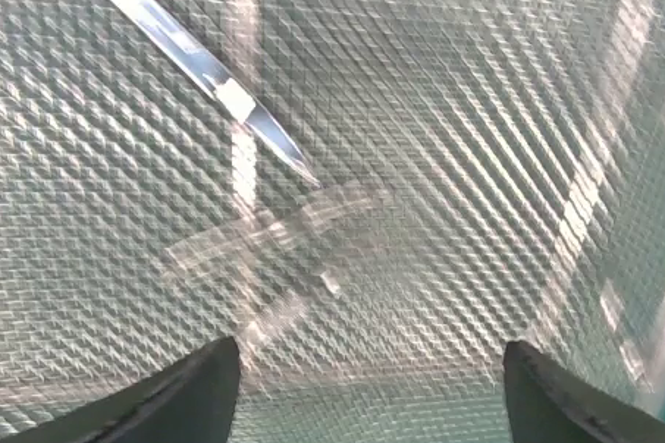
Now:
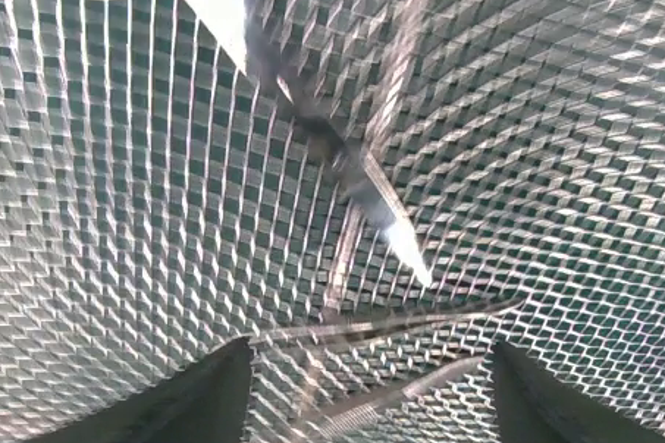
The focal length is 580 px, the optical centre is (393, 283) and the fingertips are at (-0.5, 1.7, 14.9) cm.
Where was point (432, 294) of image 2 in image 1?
[323, 190]
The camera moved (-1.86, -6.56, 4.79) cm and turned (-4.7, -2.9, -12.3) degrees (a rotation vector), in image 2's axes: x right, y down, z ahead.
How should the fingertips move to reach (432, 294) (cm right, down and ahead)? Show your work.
In image 1: (323, 190)
Lens distortion: small
Without the rotation = (323, 190) rotated by (4.7, 2.9, 12.3) degrees = (378, 131)
Parallax in y = 131 - 294 = -163 px
Pixels from centre = 131 - 283 = -152 px
Depth = (focal length * move down - pixels from centre * move ahead) / parallax = (580 * (-6.56) - (-152) * 4.79) / (-163) = (-3804.8 - (-728.08)) / (-163) = -3076.72 / (-163) = 18.9 cm
Right of the camera = (x - centre x) * depth / focal length = (432 - 393) * 18.9 / 580 = 1.3 cm
Down from the camera = (y - centre y) * depth / focal length = (294 - 283) * 18.9 / 580 = 0.4 cm
From the fingertips = (right, down, depth) - fingertips = (1.3, 0.4, 18.9) - (-0.5, 1.7, 14.9) = (1.8, -1.3, 4.0) cm
Between the fingers? no
